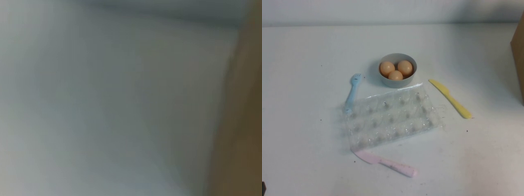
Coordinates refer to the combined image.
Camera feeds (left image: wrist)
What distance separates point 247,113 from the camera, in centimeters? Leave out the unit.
36.8

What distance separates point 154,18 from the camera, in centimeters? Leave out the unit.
76.4

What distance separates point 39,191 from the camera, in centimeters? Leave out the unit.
42.2

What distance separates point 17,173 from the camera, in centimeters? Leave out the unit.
43.6

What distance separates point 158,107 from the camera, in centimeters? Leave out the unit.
56.2

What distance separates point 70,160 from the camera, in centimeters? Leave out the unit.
46.1

